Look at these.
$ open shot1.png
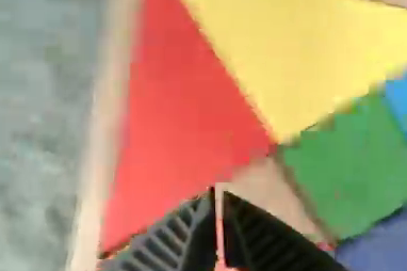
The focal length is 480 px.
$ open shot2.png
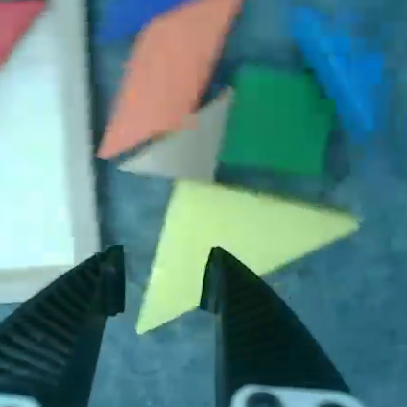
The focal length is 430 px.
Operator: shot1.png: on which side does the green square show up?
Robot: right
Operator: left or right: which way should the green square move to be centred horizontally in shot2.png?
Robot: left
